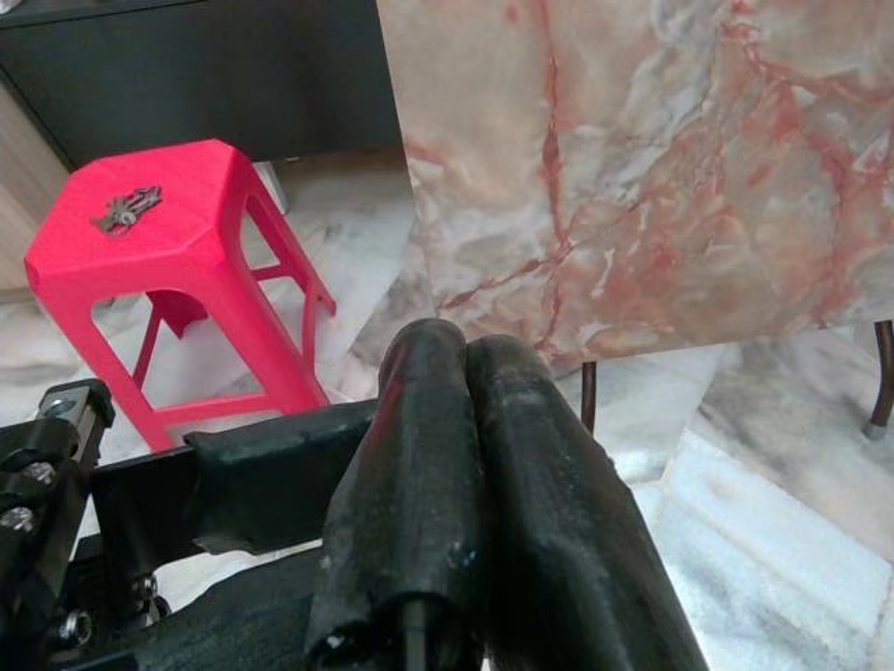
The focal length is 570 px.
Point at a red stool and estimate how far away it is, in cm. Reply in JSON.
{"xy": [172, 248], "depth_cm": 74.6}
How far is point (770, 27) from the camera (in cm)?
46.8
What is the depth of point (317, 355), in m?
1.129
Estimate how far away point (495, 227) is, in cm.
59.8
